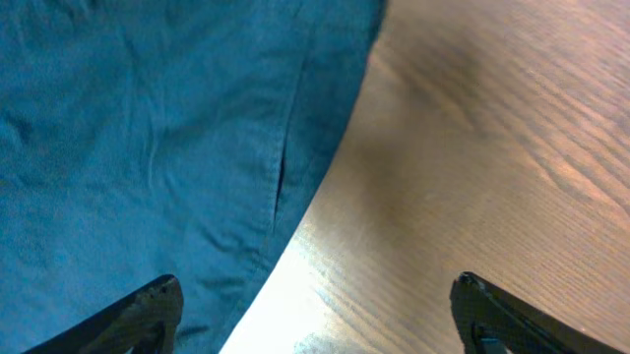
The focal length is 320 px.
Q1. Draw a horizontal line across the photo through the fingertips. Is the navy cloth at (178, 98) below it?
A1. No.

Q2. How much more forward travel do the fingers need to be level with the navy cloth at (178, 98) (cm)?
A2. That'd be 17.6 cm.

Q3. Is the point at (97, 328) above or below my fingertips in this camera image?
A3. The point at (97, 328) appears below the fingertips in the camera image.

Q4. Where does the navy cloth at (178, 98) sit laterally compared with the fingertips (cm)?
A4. Just about 10.7 cm to the left.

